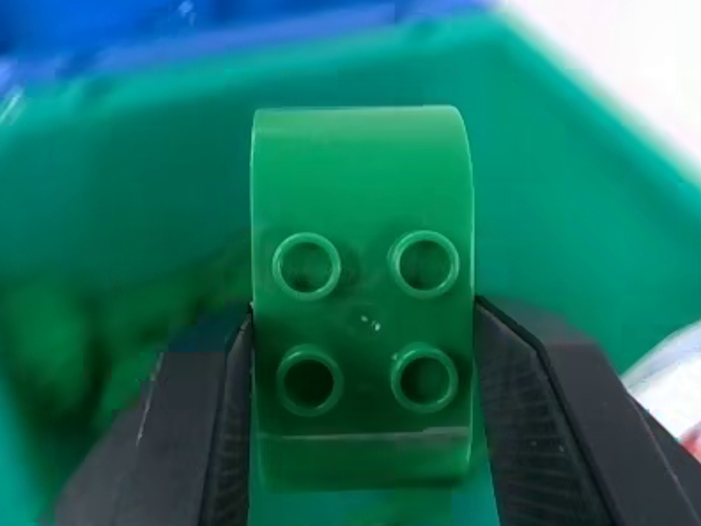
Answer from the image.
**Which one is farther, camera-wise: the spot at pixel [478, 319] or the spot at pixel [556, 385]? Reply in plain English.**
The spot at pixel [478, 319] is deeper.

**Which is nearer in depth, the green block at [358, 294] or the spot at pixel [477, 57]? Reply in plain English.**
Should be the green block at [358, 294].

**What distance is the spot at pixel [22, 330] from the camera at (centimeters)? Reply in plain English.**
Looks like 15.4cm.

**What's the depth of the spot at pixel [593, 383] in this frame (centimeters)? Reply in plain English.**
The spot at pixel [593, 383] sits about 6.9cm away.

